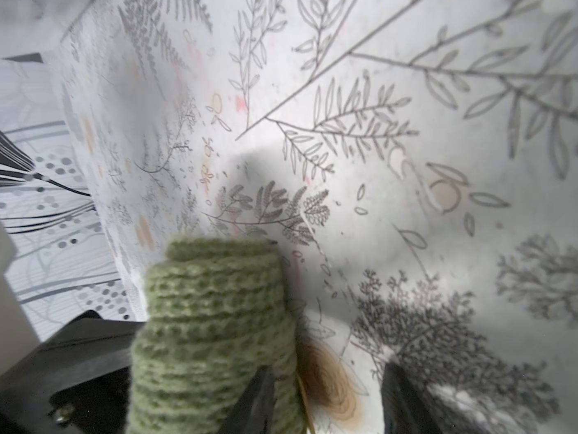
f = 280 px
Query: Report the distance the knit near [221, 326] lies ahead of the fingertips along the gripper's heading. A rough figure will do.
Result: 1 cm
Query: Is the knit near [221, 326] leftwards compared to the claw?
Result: yes
